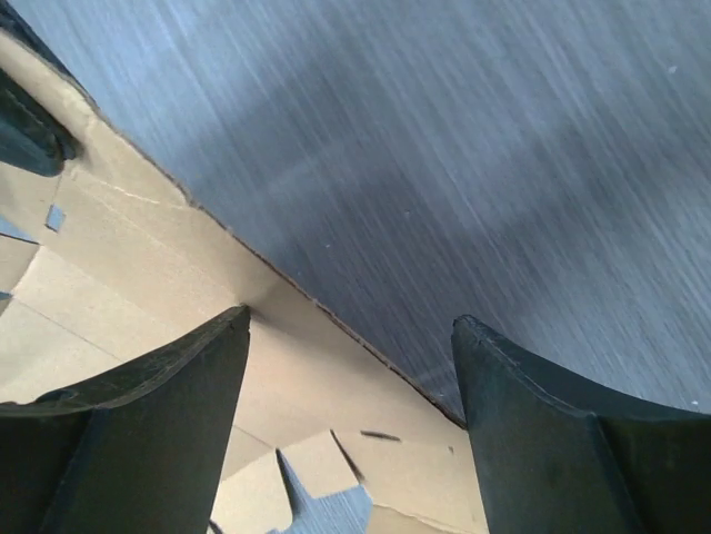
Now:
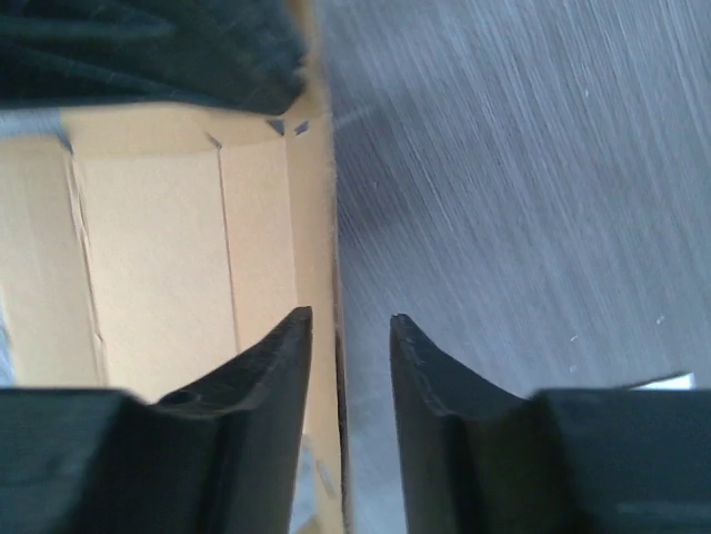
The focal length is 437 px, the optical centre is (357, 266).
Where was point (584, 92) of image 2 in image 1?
[669, 72]
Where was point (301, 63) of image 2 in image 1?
moved
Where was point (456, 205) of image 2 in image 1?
[503, 231]
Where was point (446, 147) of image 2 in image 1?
[485, 164]
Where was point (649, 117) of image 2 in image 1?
out of view
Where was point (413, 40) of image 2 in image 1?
[436, 52]
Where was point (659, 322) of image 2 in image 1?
out of view
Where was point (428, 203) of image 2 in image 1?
[469, 230]
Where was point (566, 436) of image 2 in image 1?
on the gripper
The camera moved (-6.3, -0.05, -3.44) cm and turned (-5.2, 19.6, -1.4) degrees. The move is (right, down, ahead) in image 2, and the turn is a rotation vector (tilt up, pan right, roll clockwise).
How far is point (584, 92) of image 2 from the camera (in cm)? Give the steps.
Same point in image 1: (669, 72)
Lens distortion: small
Without the rotation = (669, 72) rotated by (5.2, -19.6, 1.4) degrees = (493, 63)
Disparity in x = 493 - 584 = -91 px
Pixels from centre = 493 - 357 = 136 px
Depth = (focal length * move right - pixels from centre * move ahead) / disparity = (437 * (-6.3) - 136 * (-3.44)) / (-91) = (-2753.1 - (-467.84)) / (-91) = -2285.26 / (-91) = 25.1 cm
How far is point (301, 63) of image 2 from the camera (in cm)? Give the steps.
Same point in image 1: it moved, so can't triangulate
Depth ≈ 10.6 cm
